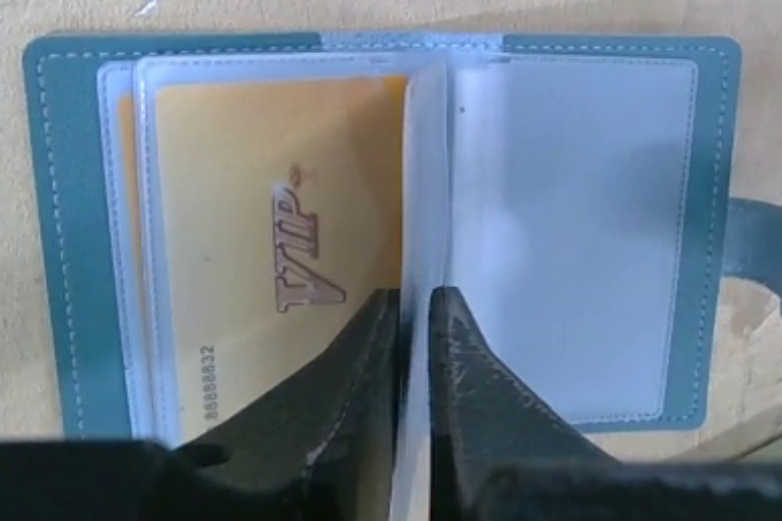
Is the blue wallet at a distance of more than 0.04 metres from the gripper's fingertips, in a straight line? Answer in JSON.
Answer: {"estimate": true}
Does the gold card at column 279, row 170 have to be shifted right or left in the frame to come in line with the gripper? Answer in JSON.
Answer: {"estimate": "right"}
